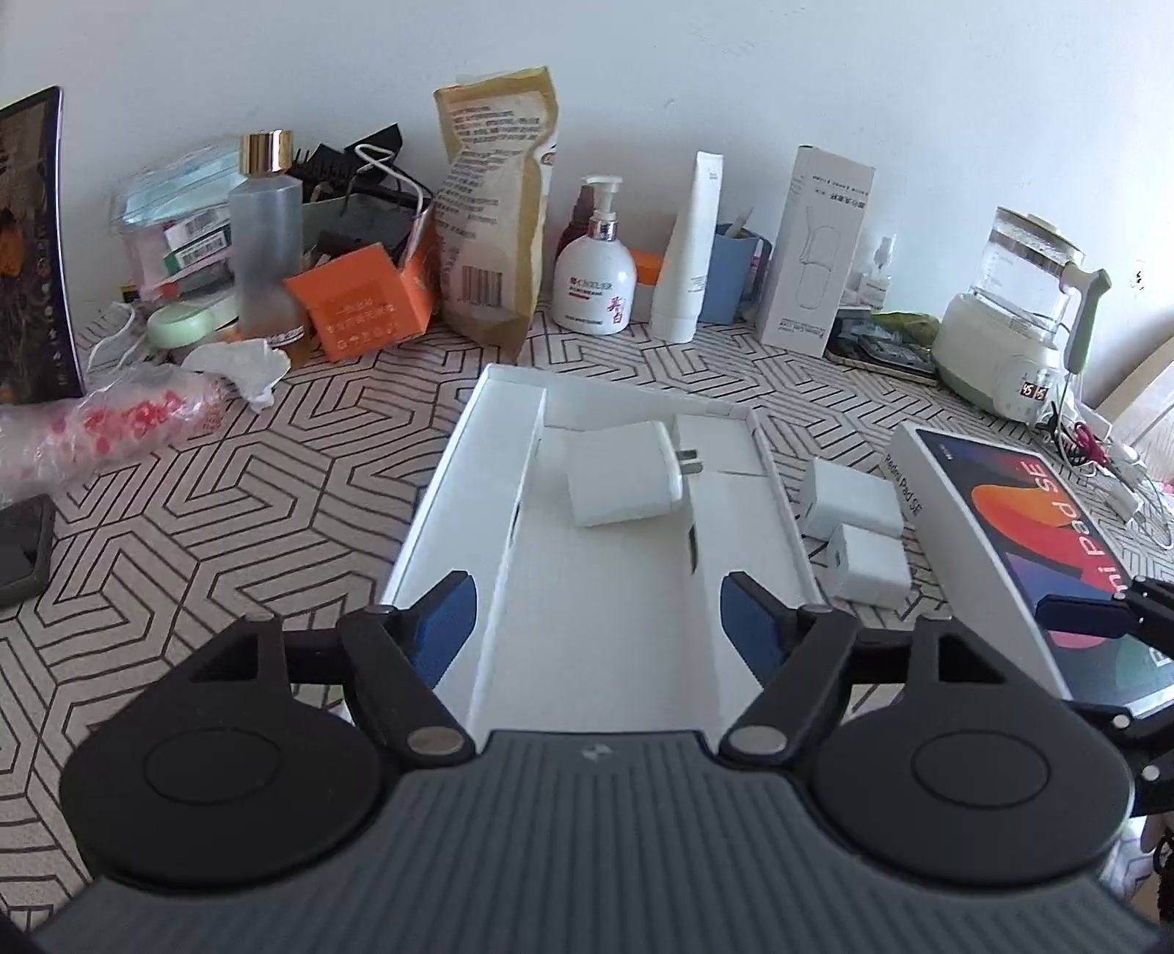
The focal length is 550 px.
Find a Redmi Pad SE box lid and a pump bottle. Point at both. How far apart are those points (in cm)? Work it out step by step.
Redmi Pad SE box lid: pixel (1027, 536), depth ≈ 26.5 cm
Pump bottle: pixel (594, 279), depth ≈ 46.6 cm
Difference in the image plane ≈ 34.4 cm
Depth difference = 46.6 − 26.5 = 20.1 cm
Total distance = √(difference in the image plane² + depth difference²) = √(34.4² + 20.1²) = 39.8 cm
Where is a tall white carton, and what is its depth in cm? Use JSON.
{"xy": [814, 250], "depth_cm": 48.7}
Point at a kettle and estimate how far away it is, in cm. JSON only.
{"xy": [1020, 309], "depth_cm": 46.3}
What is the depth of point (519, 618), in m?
0.227
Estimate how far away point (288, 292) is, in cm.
34.1
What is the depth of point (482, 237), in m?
0.383
